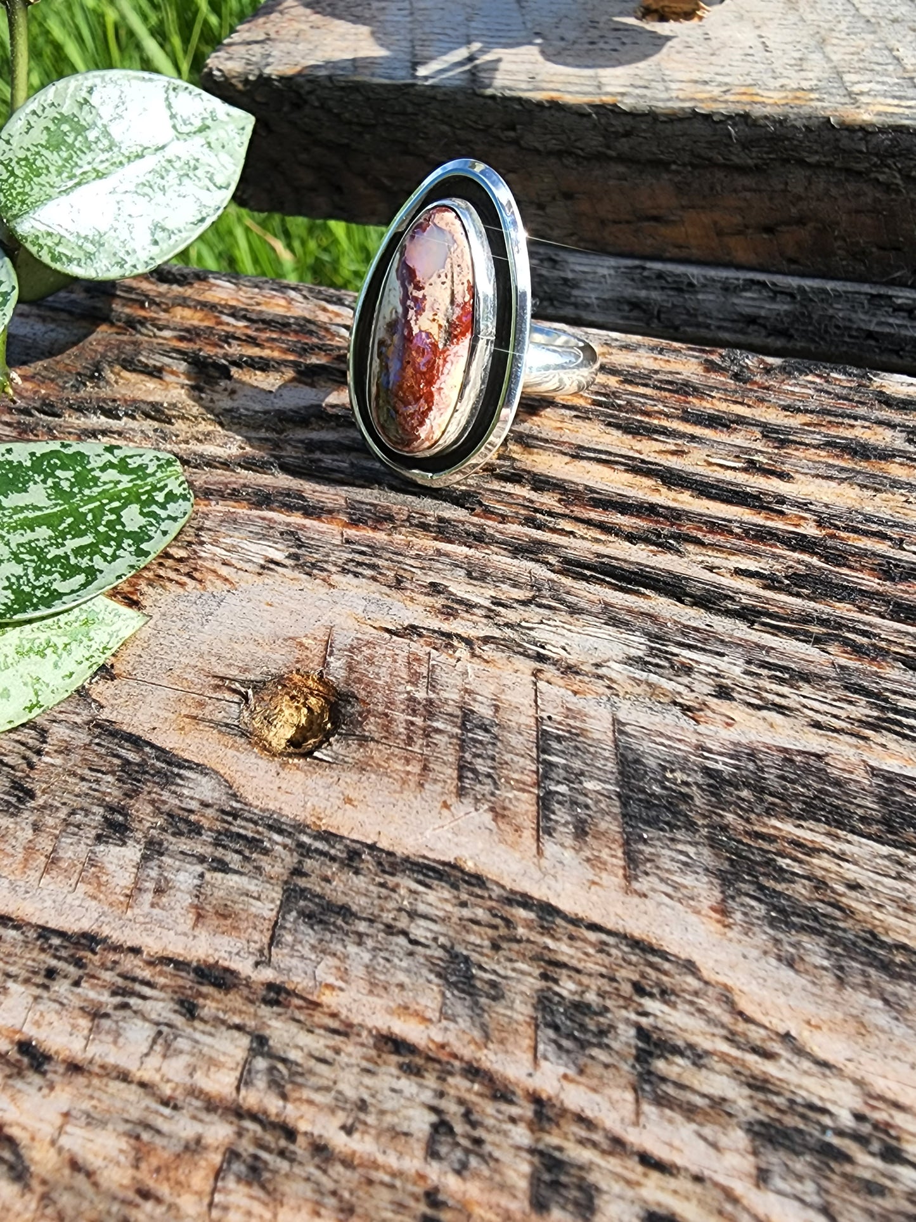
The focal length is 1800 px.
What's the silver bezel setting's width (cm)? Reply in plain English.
In reality, the silver bezel setting is 1.7 cm wide.

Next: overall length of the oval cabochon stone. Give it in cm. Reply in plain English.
At full length, the oval cabochon stone measures close to 2.4 cm.

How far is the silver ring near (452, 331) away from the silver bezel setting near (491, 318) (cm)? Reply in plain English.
The silver ring near (452, 331) and the silver bezel setting near (491, 318) are 0.4 cm apart.

